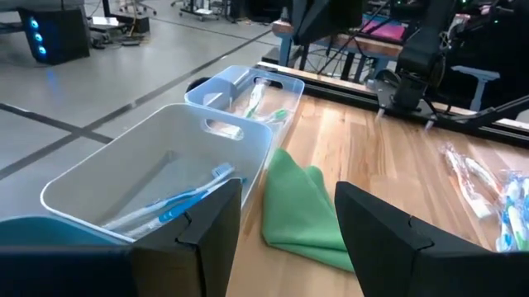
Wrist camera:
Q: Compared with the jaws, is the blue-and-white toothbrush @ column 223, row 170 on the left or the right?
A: For the blue-and-white toothbrush @ column 223, row 170, it's left.
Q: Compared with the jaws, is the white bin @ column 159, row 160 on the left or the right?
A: For the white bin @ column 159, row 160, it's left.
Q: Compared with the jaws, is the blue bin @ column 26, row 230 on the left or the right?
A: For the blue bin @ column 26, row 230, it's left.
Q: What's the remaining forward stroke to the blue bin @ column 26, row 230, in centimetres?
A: The blue bin @ column 26, row 230: 4.8 cm.
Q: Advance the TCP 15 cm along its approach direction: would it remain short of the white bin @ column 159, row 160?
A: Yes
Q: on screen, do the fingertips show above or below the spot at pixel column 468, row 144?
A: The fingertips appear below the spot at pixel column 468, row 144 in the photo.
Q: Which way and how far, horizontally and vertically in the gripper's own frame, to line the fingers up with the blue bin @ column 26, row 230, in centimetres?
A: Shift 16.7 cm left and 5.4 cm down.
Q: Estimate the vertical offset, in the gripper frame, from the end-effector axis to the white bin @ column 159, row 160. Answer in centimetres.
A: It's 7.1 cm down in the gripper's frame.
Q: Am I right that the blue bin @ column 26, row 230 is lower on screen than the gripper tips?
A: Yes.
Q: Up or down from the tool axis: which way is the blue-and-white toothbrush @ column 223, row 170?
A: It's down in the gripper's frame.
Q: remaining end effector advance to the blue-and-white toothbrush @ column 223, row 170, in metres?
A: 0.218 m.
